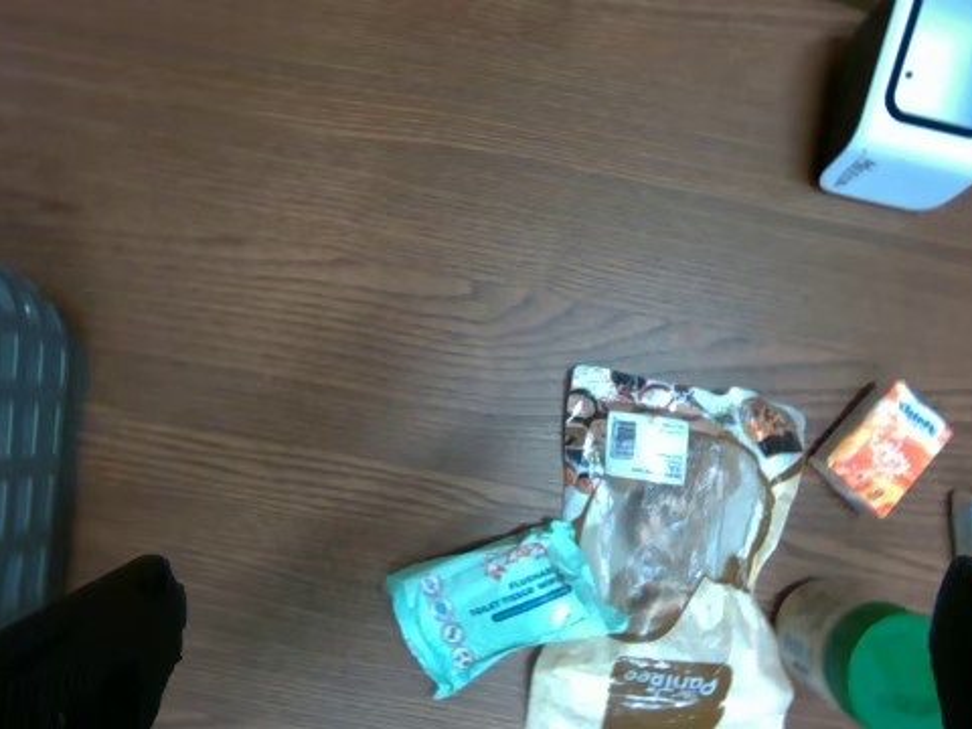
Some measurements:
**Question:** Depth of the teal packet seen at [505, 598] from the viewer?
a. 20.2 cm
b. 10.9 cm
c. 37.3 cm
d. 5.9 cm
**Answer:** c

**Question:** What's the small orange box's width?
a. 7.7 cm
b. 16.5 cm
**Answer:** a

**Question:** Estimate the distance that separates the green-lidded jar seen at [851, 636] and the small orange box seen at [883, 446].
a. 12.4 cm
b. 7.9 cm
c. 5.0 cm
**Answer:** a

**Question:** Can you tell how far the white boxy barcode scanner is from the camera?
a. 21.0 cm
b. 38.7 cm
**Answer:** b

